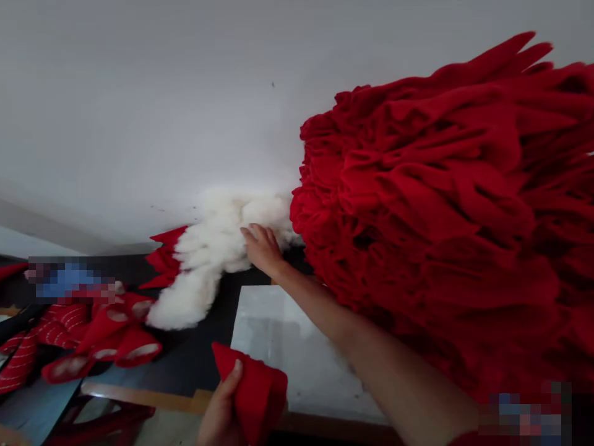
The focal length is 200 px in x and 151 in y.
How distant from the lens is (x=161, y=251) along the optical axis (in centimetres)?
57.3

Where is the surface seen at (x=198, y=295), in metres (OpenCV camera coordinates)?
(-0.248, 0.242, 0.462)

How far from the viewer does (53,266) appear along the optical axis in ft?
2.22

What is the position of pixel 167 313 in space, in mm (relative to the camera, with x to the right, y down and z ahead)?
(-323, 302, 451)

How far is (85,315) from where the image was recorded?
512 mm

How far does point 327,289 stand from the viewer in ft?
1.00

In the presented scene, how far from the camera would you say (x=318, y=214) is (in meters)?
0.30

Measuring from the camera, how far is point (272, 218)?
1.632 ft

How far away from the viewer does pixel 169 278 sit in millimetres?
544

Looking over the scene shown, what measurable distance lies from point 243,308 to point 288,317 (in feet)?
0.41

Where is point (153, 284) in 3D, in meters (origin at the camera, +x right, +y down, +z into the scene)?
(-0.454, 0.259, 0.565)

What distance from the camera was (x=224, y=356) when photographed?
30.8cm

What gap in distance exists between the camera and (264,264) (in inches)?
14.62
